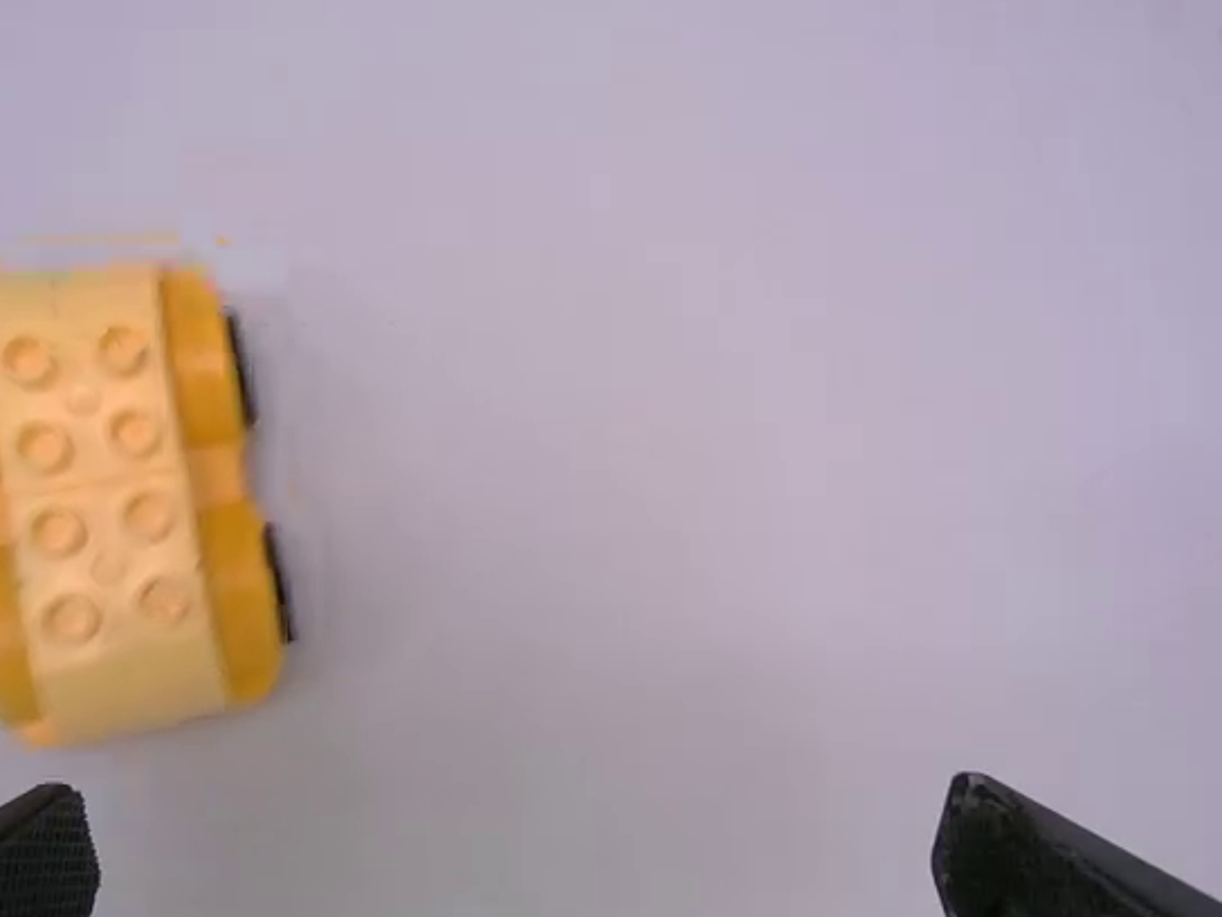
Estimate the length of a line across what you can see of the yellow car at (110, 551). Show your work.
Real size ≈ 8.9 cm
Opposite edges: (64, 273), (140, 728)
Apparent size = √((140 − 64)² + (728 − 273)²) = 461 px
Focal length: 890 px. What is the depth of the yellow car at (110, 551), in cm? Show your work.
Depth = focal length × real size ÷ apparent size = 890 × 8.9 ÷ 461 = 17.2 cm
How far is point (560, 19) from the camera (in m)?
0.240
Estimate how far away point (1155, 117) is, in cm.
29.2
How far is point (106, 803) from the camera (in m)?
0.191
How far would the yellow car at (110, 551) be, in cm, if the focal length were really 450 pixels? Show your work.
Depth = focal length × real size ÷ apparent size = 450 × 8.9 ÷ 461 = 8.7 cm
